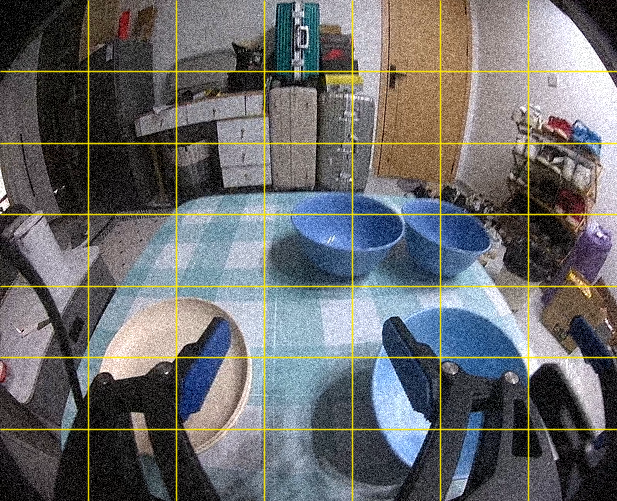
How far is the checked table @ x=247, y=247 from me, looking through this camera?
~41.8 centimetres.
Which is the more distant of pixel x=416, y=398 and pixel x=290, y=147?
Pixel x=290, y=147.
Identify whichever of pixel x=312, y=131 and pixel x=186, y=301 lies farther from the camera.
Pixel x=312, y=131.
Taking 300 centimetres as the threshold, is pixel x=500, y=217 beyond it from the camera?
No.
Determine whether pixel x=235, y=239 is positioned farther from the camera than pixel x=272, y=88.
No.
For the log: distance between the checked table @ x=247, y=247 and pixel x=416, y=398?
~38.5 centimetres.
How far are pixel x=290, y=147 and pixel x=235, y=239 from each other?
~115.2 centimetres.
